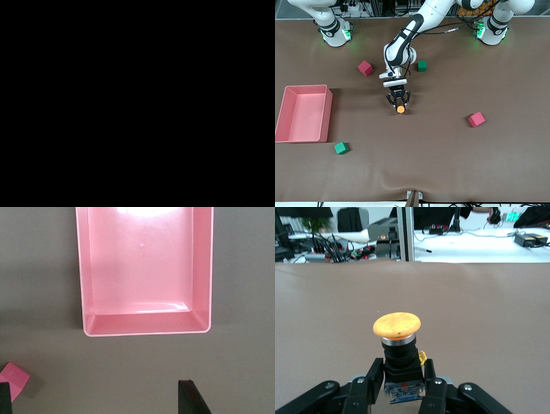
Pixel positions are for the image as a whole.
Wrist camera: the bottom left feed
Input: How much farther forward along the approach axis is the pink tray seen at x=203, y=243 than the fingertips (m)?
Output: 0.377
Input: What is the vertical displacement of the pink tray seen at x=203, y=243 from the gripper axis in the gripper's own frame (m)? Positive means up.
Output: 0.087
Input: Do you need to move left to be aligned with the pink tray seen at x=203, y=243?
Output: No
